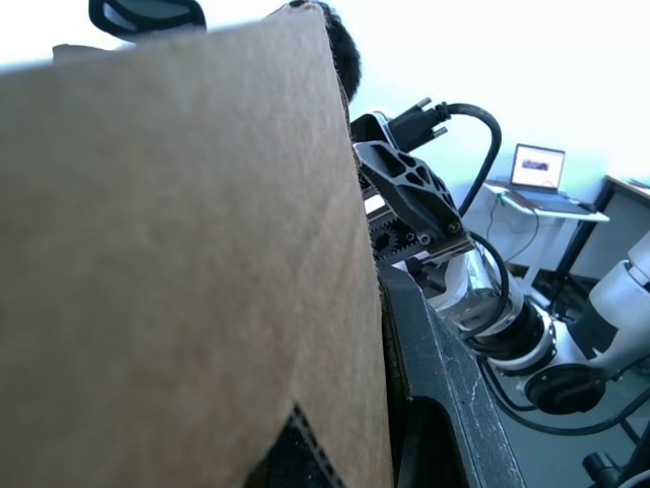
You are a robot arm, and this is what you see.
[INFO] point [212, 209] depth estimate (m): 0.046
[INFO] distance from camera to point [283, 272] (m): 0.054
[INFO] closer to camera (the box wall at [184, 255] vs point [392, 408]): box wall at [184, 255]
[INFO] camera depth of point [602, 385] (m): 0.331
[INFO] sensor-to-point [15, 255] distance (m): 0.033
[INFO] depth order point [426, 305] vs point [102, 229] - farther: point [426, 305]
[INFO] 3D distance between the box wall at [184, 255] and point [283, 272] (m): 0.016
